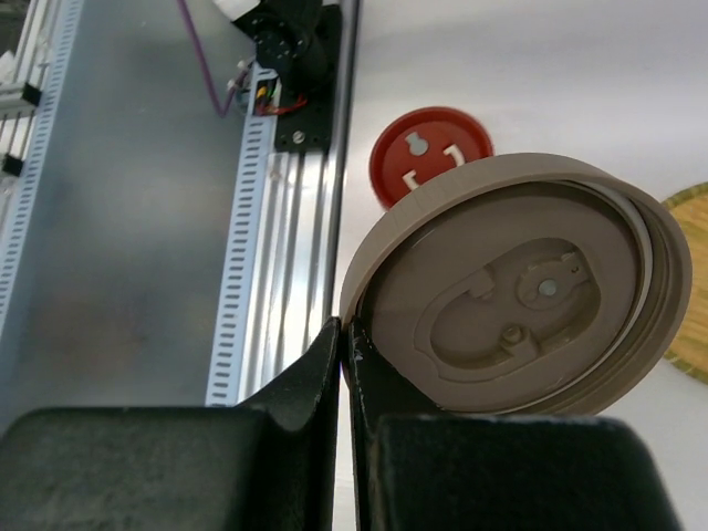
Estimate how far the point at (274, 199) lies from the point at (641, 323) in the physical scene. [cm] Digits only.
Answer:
42
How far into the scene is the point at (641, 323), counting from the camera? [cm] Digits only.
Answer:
15
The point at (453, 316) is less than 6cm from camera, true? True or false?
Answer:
false
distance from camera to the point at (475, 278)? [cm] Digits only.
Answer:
14
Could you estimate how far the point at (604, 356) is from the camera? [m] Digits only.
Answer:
0.16
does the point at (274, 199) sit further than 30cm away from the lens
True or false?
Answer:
true
